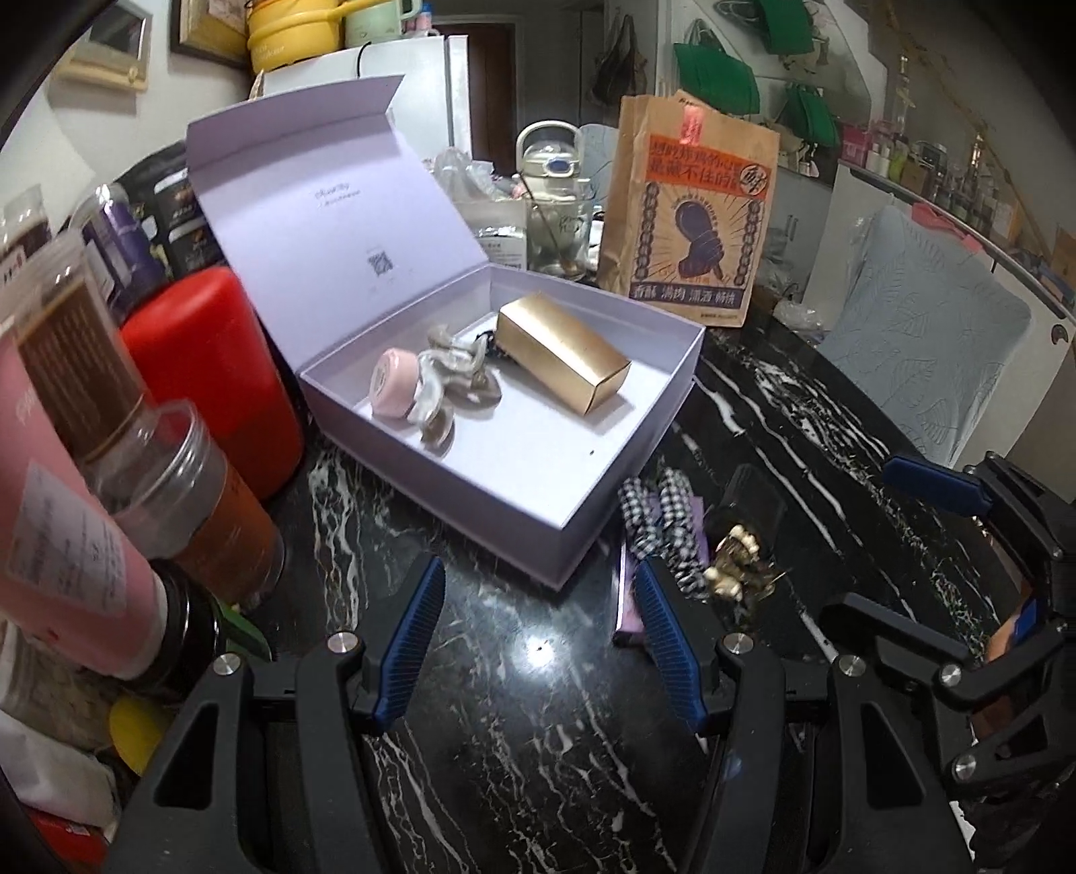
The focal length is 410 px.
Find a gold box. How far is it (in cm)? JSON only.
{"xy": [564, 349], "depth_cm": 28.9}
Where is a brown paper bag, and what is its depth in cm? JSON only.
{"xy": [693, 208], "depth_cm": 31.5}
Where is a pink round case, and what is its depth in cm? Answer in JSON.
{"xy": [393, 384], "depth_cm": 27.2}
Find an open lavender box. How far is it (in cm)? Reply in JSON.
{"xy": [566, 550], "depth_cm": 19.9}
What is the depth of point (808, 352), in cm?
39.3
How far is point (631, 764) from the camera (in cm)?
15.0
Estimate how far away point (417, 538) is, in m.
0.237
